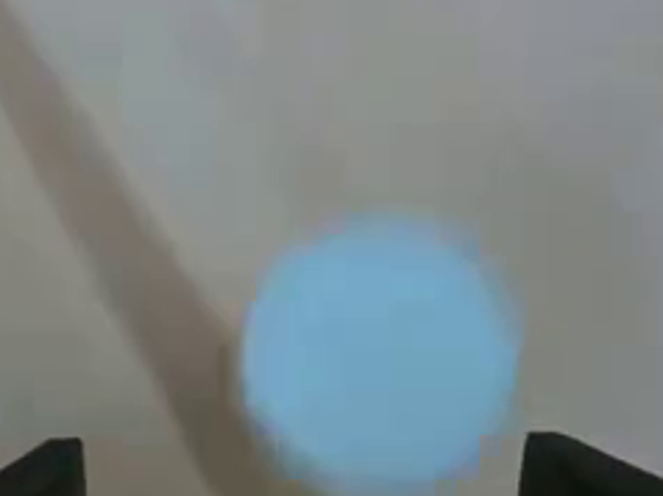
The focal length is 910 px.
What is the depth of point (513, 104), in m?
0.157
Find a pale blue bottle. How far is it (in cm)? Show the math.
Position in the image: (380, 358)
Opposite edges: (244, 340), (517, 377)
Size in pixels = √((517 − 244)² + (377 − 340)²) = 275 px
True size ≈ 2.7 cm
Distance = focal length × true size / size in pixels = 910 × 2.7 / 275 = 8.9 cm
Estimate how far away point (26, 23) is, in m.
0.154
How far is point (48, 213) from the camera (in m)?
0.150
